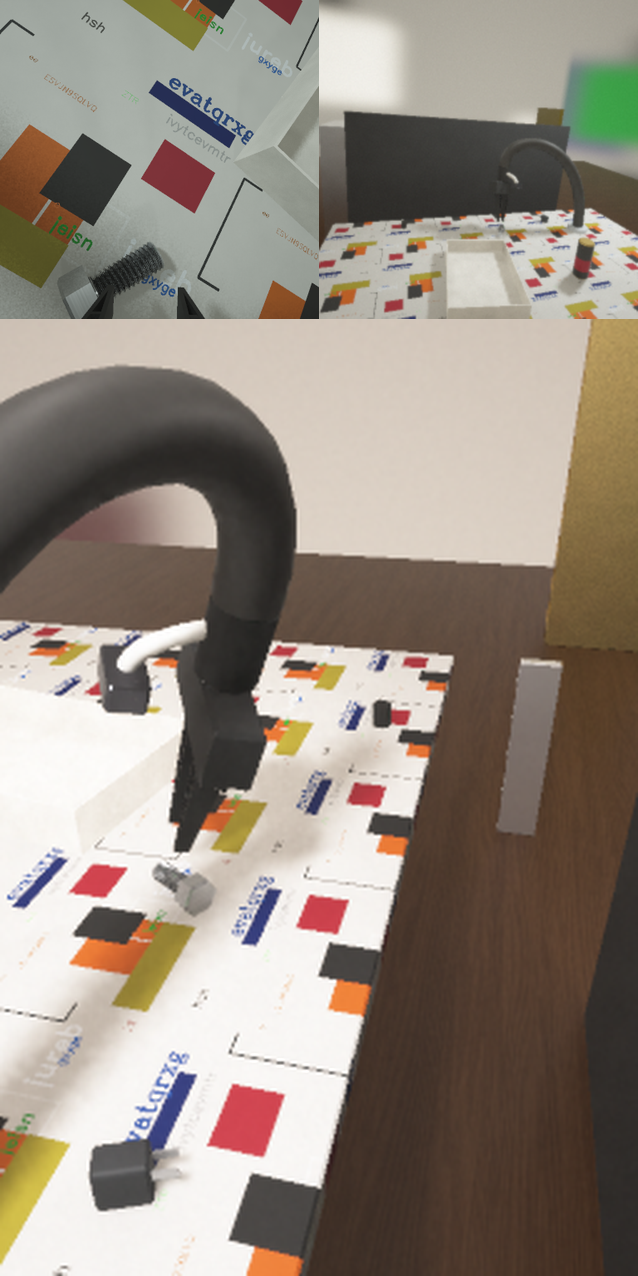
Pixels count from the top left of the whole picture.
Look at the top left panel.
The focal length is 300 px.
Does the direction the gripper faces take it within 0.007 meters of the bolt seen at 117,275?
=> no
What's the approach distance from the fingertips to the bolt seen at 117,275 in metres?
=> 0.036 meters
